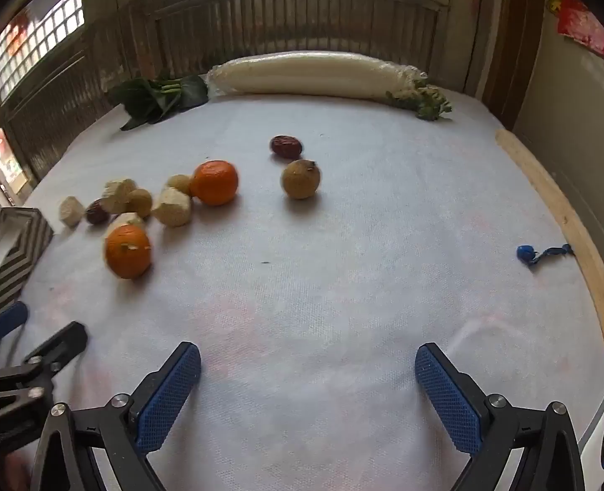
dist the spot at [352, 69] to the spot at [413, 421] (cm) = 37.4
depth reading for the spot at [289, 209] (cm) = 16.9
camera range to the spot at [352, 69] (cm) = 28.5
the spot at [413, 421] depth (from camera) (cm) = 8.6
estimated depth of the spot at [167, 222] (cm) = 15.5
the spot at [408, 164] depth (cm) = 20.7
